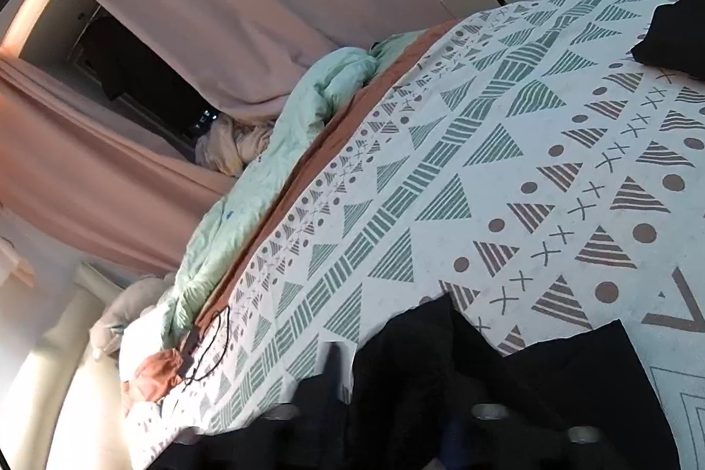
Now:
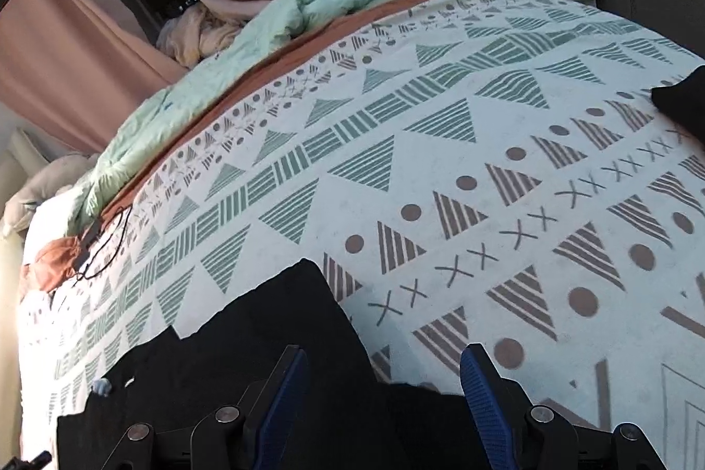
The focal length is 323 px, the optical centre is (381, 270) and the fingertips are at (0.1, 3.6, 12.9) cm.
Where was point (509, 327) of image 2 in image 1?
[600, 275]
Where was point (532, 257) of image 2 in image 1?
[597, 220]
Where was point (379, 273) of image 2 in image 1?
[490, 277]
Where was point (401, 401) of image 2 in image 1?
[540, 357]
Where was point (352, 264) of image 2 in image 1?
[465, 279]
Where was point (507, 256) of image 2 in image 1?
[579, 227]
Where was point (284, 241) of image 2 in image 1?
[400, 285]
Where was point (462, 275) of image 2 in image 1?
[552, 253]
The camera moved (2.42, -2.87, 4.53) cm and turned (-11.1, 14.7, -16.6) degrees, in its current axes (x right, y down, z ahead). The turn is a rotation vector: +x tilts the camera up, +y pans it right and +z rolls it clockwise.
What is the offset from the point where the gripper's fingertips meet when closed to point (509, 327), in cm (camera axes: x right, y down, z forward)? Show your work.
Same point in image 1: (600, 275)
Lens distortion: too large to triangulate
Depth ~ 15.3 cm
Right of the camera ~ 6.5 cm
Down from the camera ~ 2.9 cm
From the fingertips = (right, down, depth) - fingertips = (6.5, 2.9, 15.3) - (0.1, 3.6, 12.9) = (6.4, -0.7, 2.4) cm
Is that point where the fingertips would close? no
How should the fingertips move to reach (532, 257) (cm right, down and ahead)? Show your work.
Same point in image 1: (597, 220)
Lens distortion: too large to triangulate
Depth ~ 16.7 cm
Right of the camera ~ 8.4 cm
Down from the camera ~ -0.8 cm
From the fingertips = (right, down, depth) - fingertips = (8.4, -0.8, 16.7) - (0.1, 3.6, 12.9) = (8.3, -4.4, 3.8) cm
Is that point where the fingertips would close? no
